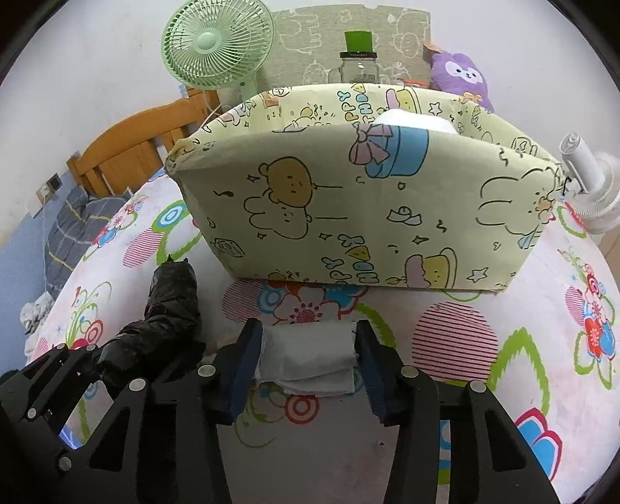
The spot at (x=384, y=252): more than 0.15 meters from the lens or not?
No
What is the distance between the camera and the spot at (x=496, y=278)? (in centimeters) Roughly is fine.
11
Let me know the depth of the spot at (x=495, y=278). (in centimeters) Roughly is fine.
11
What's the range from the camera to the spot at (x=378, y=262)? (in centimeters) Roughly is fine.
12
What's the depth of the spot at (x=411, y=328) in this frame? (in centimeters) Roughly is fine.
12
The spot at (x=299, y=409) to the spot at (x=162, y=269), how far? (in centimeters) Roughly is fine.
12
